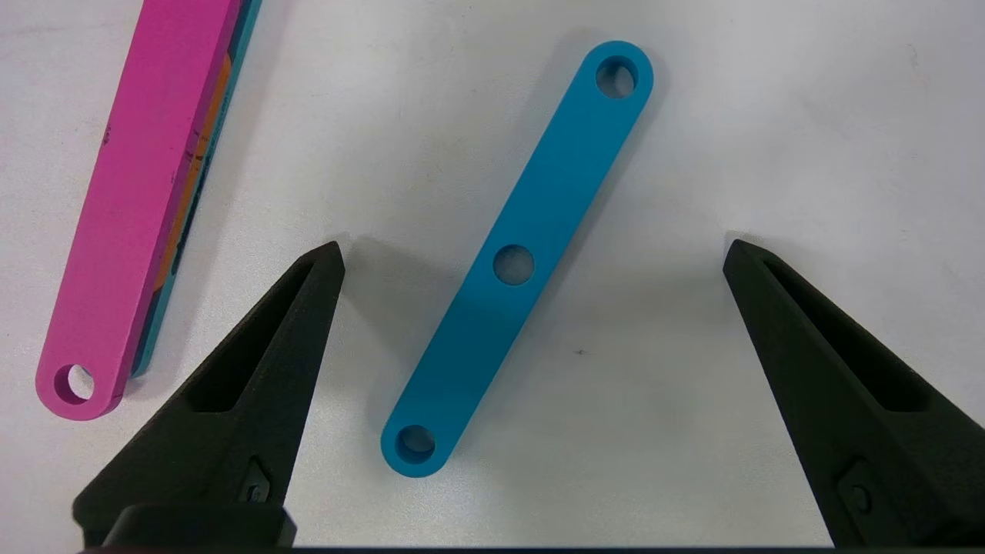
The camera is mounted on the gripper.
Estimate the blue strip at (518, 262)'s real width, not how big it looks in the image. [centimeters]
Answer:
1.8 centimeters
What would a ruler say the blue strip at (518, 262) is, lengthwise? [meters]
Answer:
0.118 meters
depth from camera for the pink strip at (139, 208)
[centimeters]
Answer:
11.6 centimeters
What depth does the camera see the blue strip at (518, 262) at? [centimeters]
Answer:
12.6 centimeters
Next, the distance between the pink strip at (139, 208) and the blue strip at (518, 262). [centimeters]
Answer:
9.0 centimeters
